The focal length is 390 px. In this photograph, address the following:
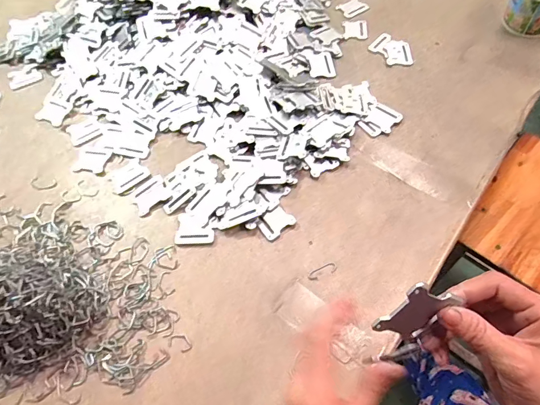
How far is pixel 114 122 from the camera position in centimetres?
63.9

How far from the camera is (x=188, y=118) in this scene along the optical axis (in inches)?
24.42

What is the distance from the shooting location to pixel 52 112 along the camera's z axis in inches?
26.24

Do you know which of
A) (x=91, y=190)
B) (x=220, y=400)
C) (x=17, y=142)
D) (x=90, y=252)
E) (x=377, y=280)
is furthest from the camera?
(x=17, y=142)

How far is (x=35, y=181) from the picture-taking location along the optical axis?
0.600m

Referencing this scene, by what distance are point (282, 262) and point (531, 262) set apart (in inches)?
17.03

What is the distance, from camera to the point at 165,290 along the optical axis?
495mm

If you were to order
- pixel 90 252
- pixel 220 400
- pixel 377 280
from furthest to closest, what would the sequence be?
pixel 90 252
pixel 377 280
pixel 220 400

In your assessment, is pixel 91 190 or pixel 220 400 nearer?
pixel 220 400

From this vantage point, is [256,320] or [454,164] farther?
[454,164]

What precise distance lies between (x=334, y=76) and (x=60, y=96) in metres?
0.454

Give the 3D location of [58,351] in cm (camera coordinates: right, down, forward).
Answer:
(-24.1, 17.1, 46.5)

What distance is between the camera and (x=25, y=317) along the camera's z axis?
0.442 m

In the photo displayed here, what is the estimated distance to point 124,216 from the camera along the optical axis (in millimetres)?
556

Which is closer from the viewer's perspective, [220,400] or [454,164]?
[220,400]

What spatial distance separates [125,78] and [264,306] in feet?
1.451

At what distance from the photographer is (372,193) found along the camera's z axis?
533mm

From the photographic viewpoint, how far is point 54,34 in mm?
730

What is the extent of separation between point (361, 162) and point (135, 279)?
1.121ft

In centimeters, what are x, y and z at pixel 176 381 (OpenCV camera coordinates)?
(-10.2, 19.8, 44.2)

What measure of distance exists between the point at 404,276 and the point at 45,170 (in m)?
0.536

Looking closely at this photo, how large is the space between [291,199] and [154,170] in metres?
0.207

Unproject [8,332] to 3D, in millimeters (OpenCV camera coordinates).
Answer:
(-277, 139, 437)
